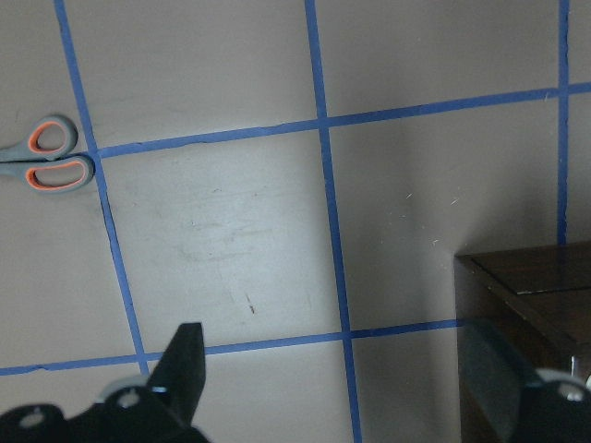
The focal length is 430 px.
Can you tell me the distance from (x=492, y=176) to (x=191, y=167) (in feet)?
1.022

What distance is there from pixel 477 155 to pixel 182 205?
310 millimetres

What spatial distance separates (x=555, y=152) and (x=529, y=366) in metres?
0.402

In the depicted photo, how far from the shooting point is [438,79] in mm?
428

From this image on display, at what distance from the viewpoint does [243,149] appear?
43.8 centimetres

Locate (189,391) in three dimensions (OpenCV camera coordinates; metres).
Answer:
(-0.030, 0.047, 0.116)

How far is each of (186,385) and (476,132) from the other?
0.406 metres

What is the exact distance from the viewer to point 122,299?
46.6 cm

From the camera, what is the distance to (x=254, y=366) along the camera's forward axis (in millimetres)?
476

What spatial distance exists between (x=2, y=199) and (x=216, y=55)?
10.81 inches

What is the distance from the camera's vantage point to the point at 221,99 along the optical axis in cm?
42.8

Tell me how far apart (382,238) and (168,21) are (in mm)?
306

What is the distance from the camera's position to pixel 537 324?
31.2 cm

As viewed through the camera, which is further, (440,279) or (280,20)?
(440,279)

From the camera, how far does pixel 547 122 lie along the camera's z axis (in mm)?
432

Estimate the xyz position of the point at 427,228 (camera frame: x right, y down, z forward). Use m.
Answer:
(0.134, 0.008, 0.451)

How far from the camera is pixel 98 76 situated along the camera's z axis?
42.7 cm

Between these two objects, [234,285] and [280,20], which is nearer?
[280,20]

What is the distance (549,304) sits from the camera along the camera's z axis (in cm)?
34.1

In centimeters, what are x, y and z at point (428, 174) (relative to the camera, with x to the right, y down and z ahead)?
(13.3, -4.7, 44.2)
